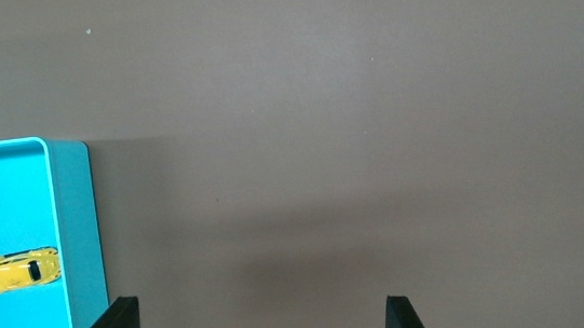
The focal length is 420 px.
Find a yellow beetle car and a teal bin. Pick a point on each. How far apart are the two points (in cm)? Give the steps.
Yellow beetle car: at (12, 271), depth: about 52.6 cm
Teal bin: at (17, 195), depth: about 55.8 cm
Difference across the image: about 9.3 cm
Depth difference = 55.8 - 52.6 = 3.2 cm
Distance = sqrt(difference across the image^2 + depth difference^2) = sqrt(9.3^2 + 3.2^2) = 9.8 cm
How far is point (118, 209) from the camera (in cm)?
55.6
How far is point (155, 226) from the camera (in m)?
0.556
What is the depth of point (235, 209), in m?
0.551
